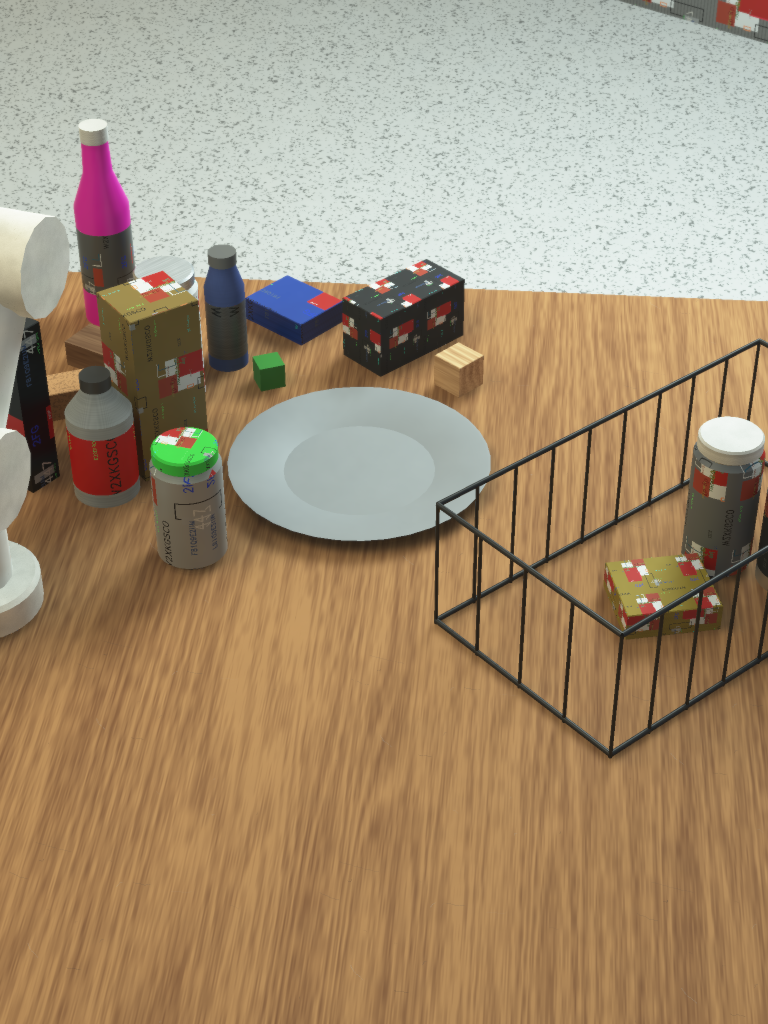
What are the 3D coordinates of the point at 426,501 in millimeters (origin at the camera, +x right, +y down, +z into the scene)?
(41, -10, 1812)

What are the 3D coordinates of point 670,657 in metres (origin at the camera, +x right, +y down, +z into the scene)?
(0.252, 0.128, 1.643)

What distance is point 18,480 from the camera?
1.622 meters

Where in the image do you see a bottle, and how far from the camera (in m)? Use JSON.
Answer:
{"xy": [101, 219], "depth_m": 2.002}

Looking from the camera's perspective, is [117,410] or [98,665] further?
[117,410]

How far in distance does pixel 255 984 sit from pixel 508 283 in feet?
7.507

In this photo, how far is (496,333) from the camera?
2.071 meters

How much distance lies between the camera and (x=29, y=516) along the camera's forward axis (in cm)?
180.8

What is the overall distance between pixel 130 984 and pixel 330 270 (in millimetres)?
2314

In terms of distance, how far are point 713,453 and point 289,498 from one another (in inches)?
16.55

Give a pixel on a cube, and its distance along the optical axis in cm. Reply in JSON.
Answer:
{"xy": [269, 371], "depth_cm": 196.9}

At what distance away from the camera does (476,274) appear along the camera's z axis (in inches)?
138.46

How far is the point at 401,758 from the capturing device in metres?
1.544

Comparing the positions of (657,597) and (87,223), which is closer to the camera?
(657,597)

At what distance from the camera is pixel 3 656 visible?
164.7 cm

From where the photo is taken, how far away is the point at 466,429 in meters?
1.897

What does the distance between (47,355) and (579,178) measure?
6.598ft

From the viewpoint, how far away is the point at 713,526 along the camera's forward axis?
1.689 metres

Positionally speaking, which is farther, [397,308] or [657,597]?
[397,308]
